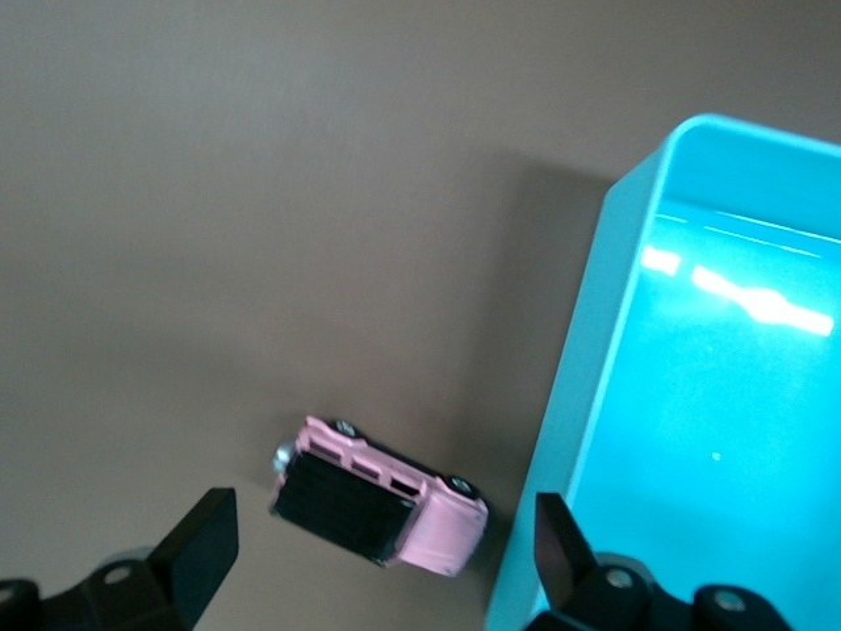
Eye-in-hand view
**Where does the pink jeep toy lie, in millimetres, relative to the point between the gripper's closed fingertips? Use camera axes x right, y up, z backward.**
(-26, -39, -121)

